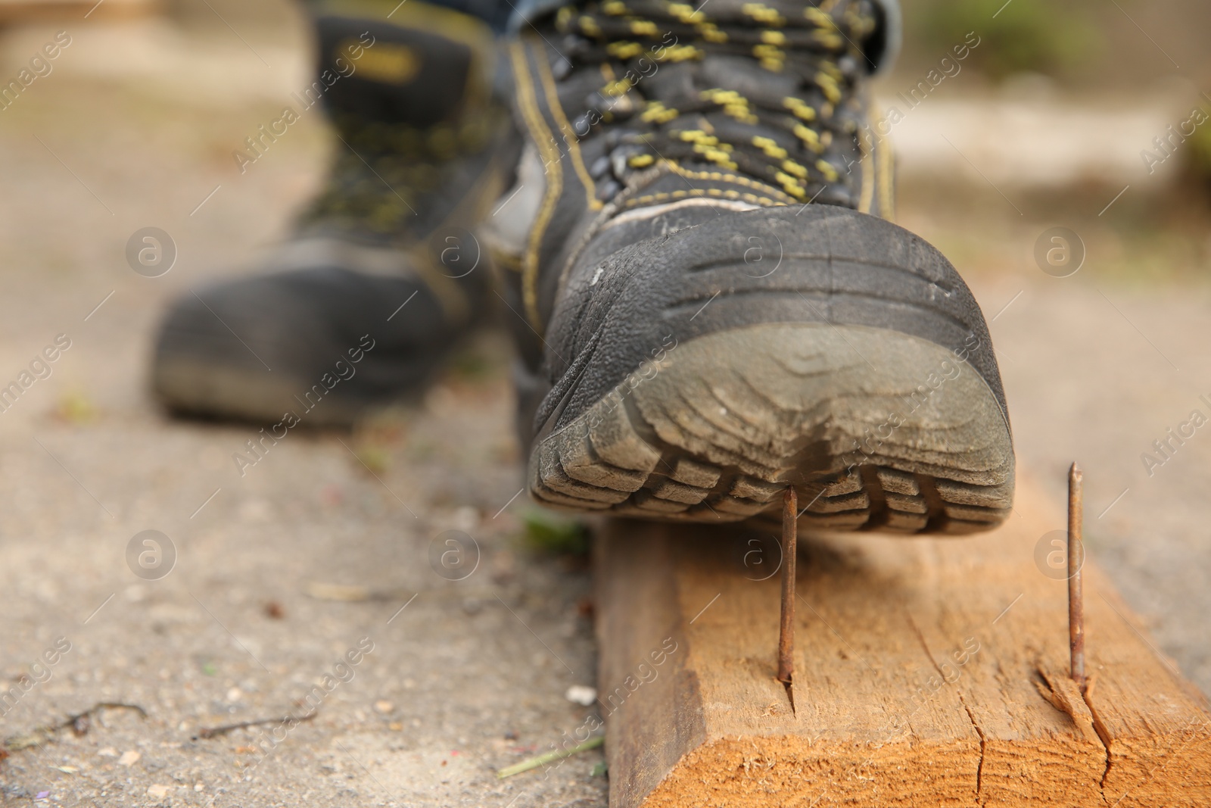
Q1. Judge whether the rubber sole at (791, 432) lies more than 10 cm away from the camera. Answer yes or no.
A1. Yes.

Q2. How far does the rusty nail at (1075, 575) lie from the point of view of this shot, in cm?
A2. Roughly 38.0 cm.

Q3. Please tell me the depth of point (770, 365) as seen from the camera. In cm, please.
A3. Roughly 33.7 cm.

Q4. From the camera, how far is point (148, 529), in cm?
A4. Roughly 53.6 cm.

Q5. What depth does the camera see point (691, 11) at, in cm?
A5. Roughly 45.2 cm.

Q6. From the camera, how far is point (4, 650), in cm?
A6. Roughly 44.6 cm.

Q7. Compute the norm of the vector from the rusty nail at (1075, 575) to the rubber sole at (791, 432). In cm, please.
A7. Roughly 8.9 cm.

